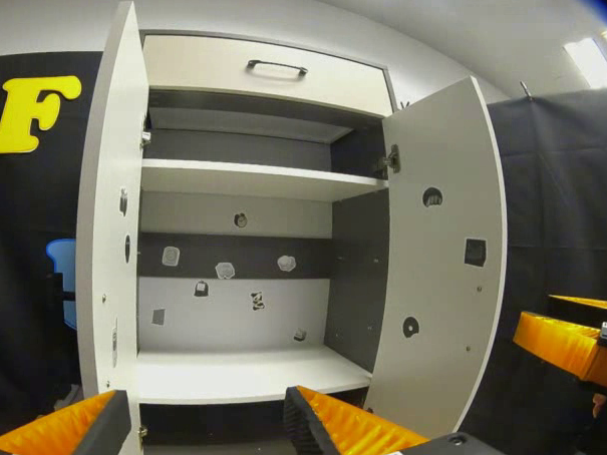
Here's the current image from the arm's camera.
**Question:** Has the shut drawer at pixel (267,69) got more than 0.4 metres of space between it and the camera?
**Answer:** Yes

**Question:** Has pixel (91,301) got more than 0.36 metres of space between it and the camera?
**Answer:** No

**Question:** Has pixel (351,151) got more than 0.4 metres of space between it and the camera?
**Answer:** Yes

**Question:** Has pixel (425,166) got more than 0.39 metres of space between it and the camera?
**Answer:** Yes

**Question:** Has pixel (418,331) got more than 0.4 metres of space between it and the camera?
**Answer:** Yes

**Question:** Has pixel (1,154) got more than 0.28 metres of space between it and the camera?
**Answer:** Yes

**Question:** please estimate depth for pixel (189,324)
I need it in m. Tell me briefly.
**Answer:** Around 0.742 metres.

